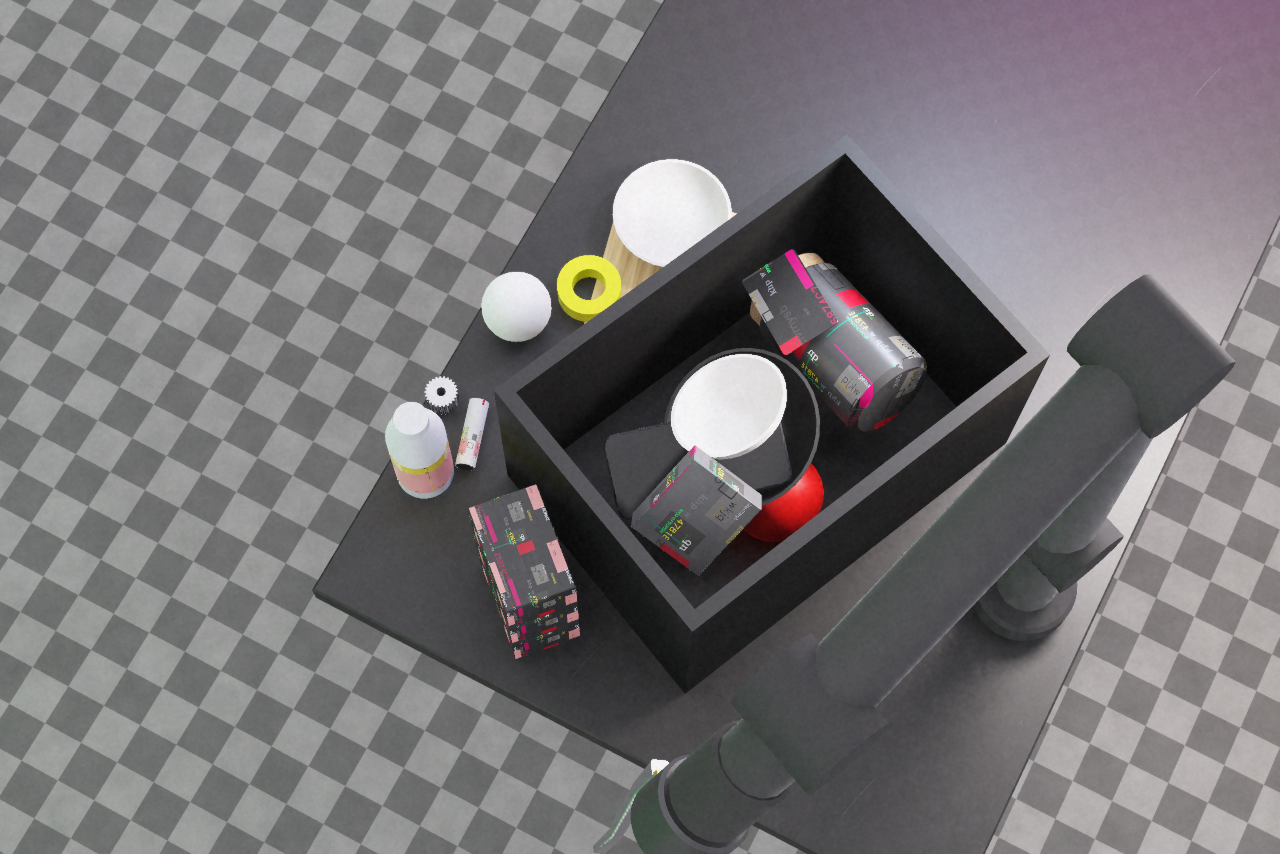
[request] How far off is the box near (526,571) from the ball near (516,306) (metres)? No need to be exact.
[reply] 0.3 meters
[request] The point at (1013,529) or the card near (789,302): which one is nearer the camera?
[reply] the point at (1013,529)
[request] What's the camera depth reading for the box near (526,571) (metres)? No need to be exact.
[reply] 1.8 meters
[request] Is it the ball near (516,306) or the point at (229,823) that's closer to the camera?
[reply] the ball near (516,306)
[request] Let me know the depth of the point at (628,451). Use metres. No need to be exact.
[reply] 1.8 meters
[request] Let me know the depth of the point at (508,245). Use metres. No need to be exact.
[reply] 3.0 meters
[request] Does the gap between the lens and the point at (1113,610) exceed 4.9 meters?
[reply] nope
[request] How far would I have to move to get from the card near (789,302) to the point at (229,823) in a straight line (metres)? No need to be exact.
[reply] 1.2 meters
